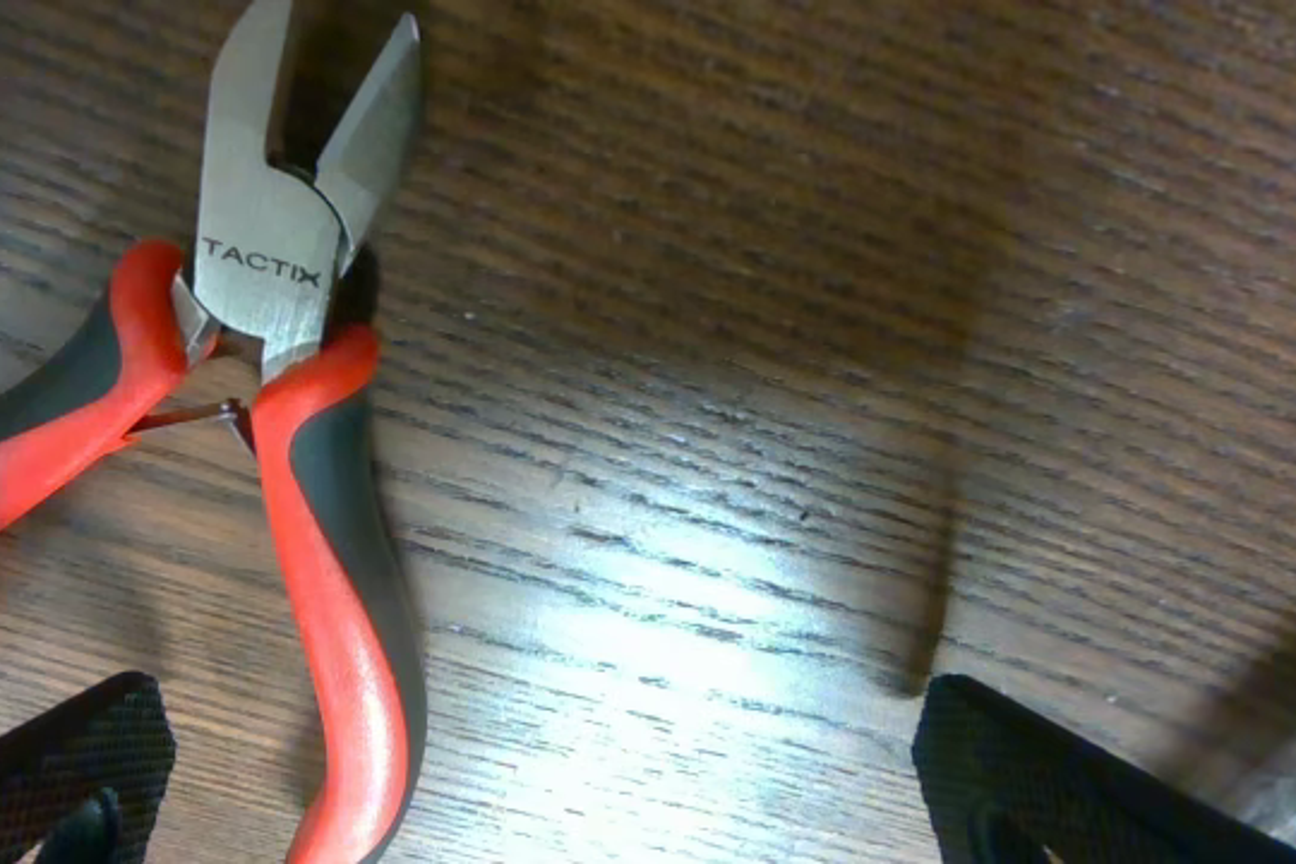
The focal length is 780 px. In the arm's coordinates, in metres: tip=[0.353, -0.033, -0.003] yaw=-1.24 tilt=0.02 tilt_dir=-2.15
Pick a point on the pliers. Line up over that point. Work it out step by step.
Pliers: at (286, 217)
Going straight down, the gripper lands at: (536, 669)
Error right in the image ≈ -0.022 m
Error up in the image ≈ 0.060 m
Image right, in the arm's axes = (cos(yaw), sin(yaw)) = (cos(-1.24), sin(-1.24)) = (0.325, -0.946)
Image up, in the arm's axes = (-sin(yaw), cos(yaw)) = (0.946, 0.325)
Move = error right · image right + error up · image up = -0.022 · (0.325, -0.946) + 0.060 · (0.946, 0.325) = (0.050, 0.040) m
Goal = tip + move = (0.353, -0.033) + (0.050, 0.040) = (0.403, 0.007) m
Distance to move = √(0.050² + 0.040²) = 0.064 m
Already lined up (within 0.02 m)? 0.064 ≥ 0.02, so no
